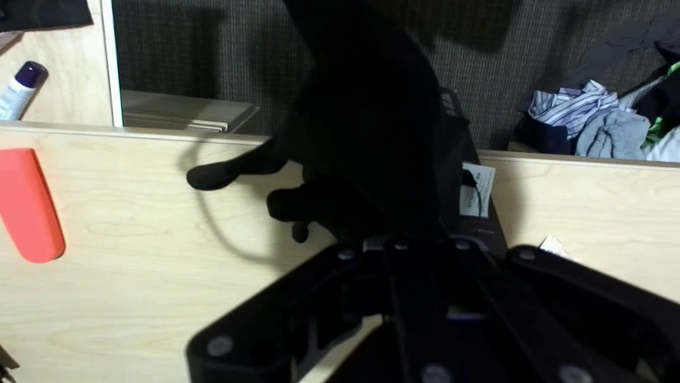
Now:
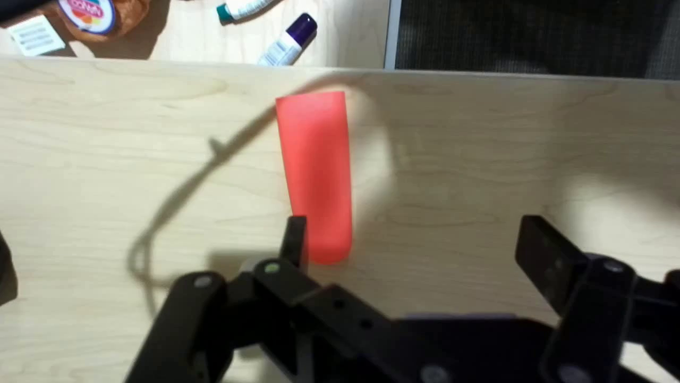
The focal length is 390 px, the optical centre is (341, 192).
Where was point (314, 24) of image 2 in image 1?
[42, 69]
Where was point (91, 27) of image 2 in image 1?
out of view
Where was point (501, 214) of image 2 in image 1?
[168, 228]
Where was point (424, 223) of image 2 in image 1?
[116, 234]
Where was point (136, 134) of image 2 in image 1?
out of view
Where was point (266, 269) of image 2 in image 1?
on the gripper
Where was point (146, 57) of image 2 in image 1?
out of view
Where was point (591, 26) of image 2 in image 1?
out of view
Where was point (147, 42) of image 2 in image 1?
out of view
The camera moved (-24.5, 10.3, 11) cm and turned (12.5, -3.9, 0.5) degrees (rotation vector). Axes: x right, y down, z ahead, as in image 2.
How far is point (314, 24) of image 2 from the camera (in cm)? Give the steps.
Same point in image 1: (42, 69)
Lens distortion: small
Without the rotation = (42, 69) rotated by (-12.5, 3.9, -0.5) degrees = (92, 164)
Parallax in x = 92 - 314 = -222 px
Pixels from centre = 92 - 341 = -249 px
Depth = (focal length * move right - pixels from centre * move ahead) / parallax = (390 * (-24.5) - (-249) * 11) / (-222) = (-9555 - (-2739)) / (-222) = -6816 / (-222) = 30.7 cm
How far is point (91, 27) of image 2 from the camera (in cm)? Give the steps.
Same point in image 1: out of view, so can't triangulate
Depth: about 26.5 cm
